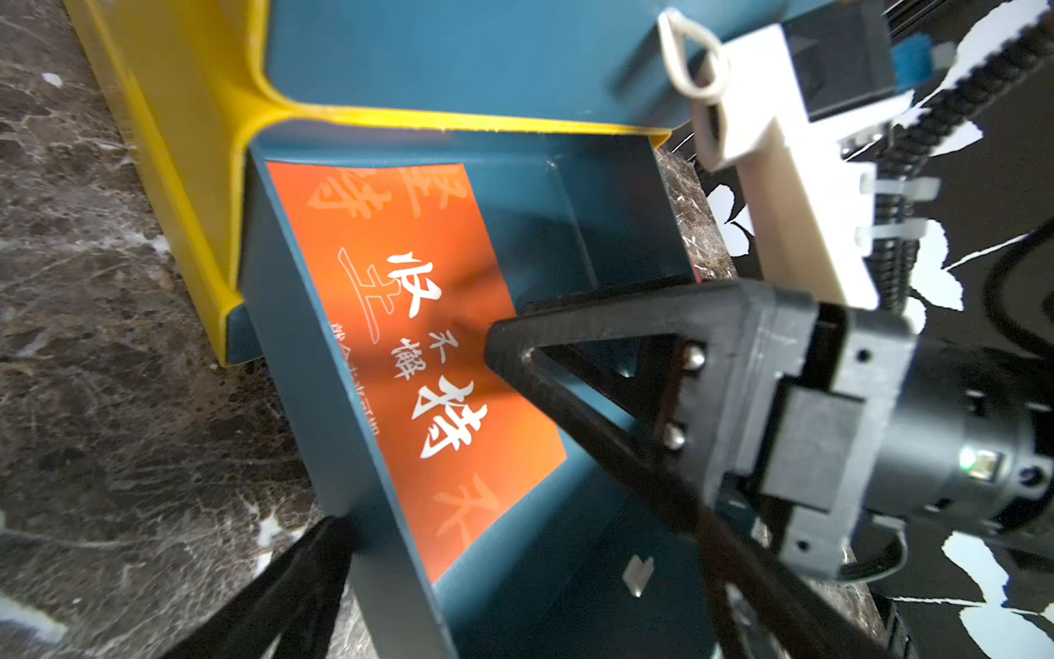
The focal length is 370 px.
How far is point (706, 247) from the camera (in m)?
0.584
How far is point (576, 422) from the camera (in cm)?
11.0
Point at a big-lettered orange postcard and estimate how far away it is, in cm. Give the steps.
Location: (390, 229)
Edges: (366, 169), (501, 514)
Size in pixels = sqrt((501 - 366)^2 + (514 - 169)^2) = 370 px
Actual size ≈ 13.9 cm
Distance from the camera = focal length * actual size / size in pixels = 370 * 13.9 / 370 = 13.9 cm
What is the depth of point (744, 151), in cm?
11.1
